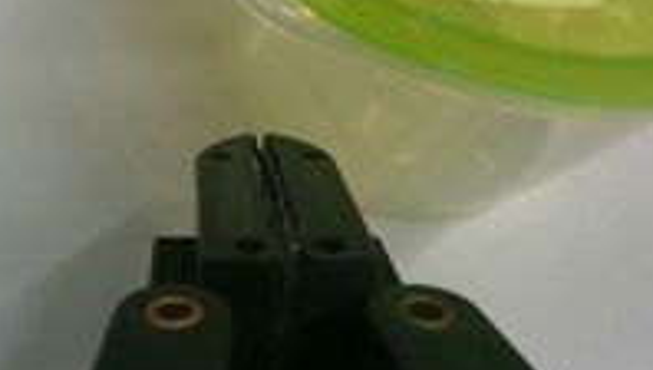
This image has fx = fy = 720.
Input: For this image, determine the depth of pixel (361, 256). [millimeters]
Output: Roughly 82 mm
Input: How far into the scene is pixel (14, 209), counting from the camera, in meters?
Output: Roughly 0.128 m
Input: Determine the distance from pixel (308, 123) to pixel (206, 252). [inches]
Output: Roughly 2.9 in
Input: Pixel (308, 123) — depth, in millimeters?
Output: Roughly 151 mm
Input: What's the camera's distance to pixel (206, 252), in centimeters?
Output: Roughly 7.9 cm
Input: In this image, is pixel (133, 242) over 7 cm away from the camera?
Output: Yes
